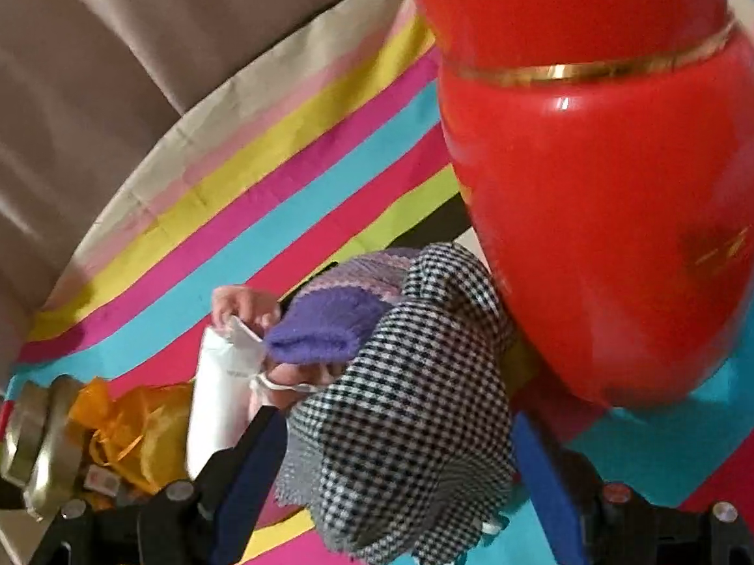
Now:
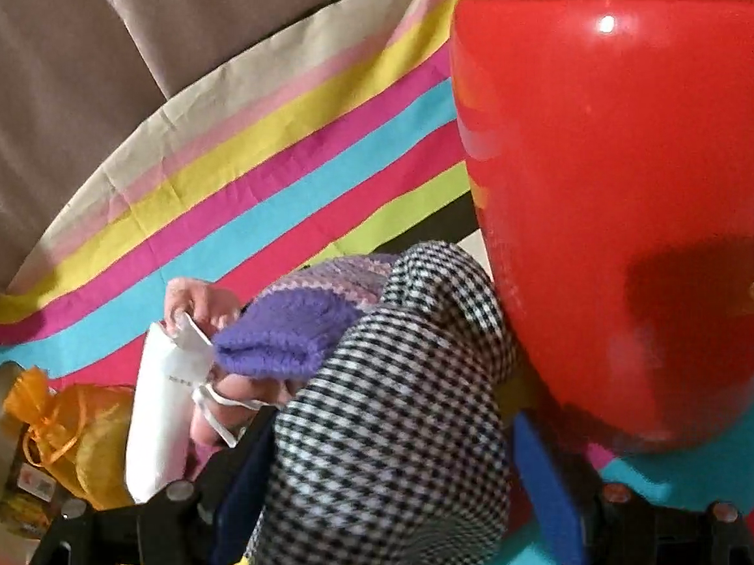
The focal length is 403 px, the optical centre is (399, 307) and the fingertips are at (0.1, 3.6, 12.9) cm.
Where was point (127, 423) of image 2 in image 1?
[187, 416]
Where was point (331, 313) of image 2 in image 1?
[361, 306]
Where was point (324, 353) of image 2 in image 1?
[360, 339]
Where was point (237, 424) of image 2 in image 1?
[288, 405]
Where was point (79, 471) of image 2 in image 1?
[144, 464]
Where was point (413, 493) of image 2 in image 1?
[436, 446]
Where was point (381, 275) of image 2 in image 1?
[400, 269]
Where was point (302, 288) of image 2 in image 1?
[334, 287]
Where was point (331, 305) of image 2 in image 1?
[361, 299]
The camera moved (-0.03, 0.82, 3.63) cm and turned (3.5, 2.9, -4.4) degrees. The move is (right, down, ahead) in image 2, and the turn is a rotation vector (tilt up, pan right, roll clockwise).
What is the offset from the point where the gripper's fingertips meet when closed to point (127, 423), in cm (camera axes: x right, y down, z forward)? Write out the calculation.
In image 1: (187, 416)
Lens distortion: too large to triangulate
Depth by eye ≈ 20.6 cm
Right of the camera ≈ -17.4 cm
Down from the camera ≈ 7.4 cm
From the fingertips = (right, down, depth) − fingertips = (-17.4, 7.4, 20.6) − (0.1, 3.6, 12.9) = (-17.5, 3.8, 7.7) cm
Between the fingers? no
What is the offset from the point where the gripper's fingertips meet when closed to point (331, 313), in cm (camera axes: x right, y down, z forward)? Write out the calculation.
In image 1: (361, 306)
Lens distortion: too large to triangulate
Depth by eye ≈ 16.9 cm
Right of the camera = (x − centre x) × depth ÷ focal length = (331 − 399) × 16.9 ÷ 403 = -2.9 cm
Down from the camera = (y − centre y) × depth ÷ focal length = (313 − 307) × 16.9 ÷ 403 = 0.3 cm
From the fingertips = (right, down, depth) − fingertips = (-2.9, 0.3, 16.9) − (0.1, 3.6, 12.9) = (-3.0, -3.3, 4.0) cm
Between the fingers? no
